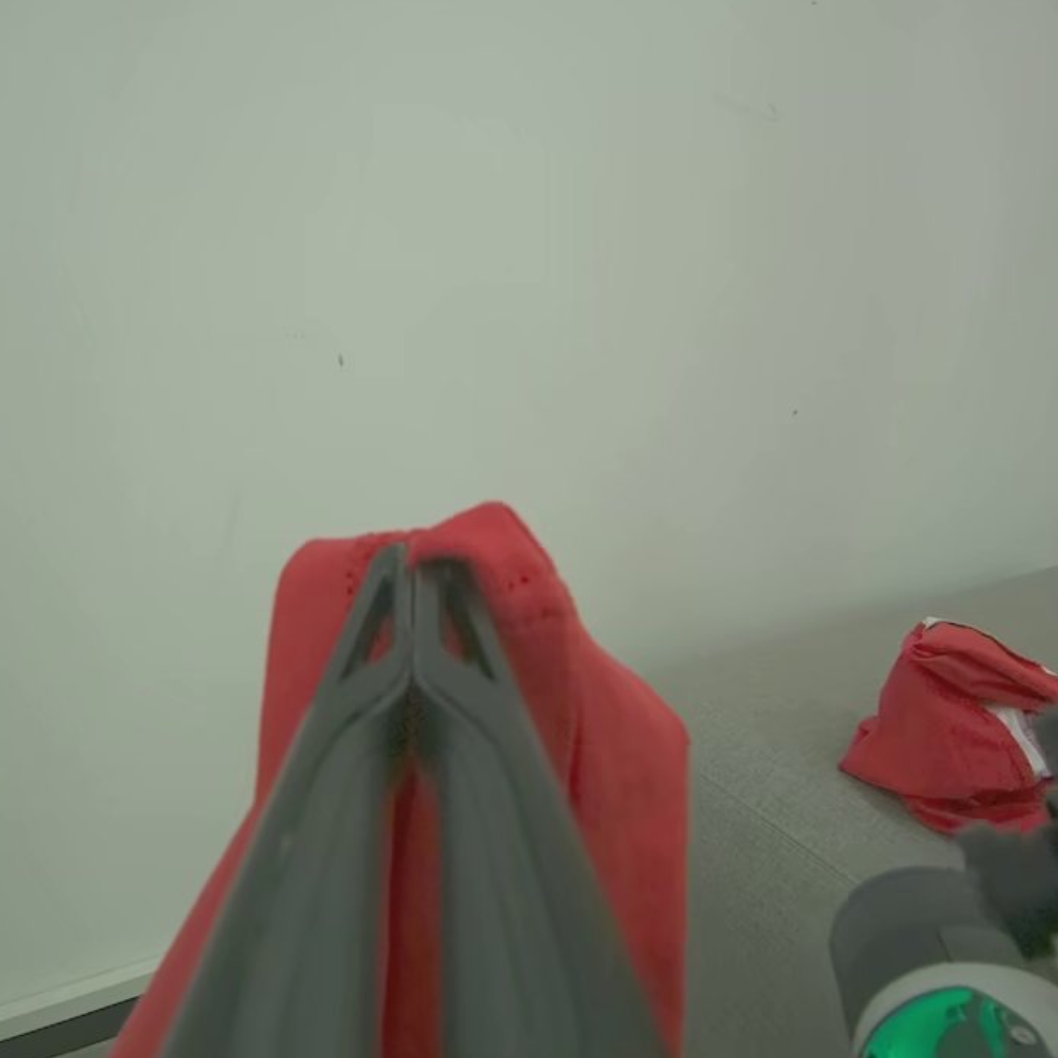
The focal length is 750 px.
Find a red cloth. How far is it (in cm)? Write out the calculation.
Location: (935, 751)
Endpoints: (925, 822), (1015, 655)
Apparent size = sqrt((1015 - 925)^2 + (822 - 655)^2) = 190 px
Actual size: about 12.0 cm
Distance = focal length * actual size / apparent size = 750 * 12.0 / 190 = 47.4 cm
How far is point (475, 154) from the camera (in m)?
0.580
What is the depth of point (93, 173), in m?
0.467
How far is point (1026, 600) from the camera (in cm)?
89.1
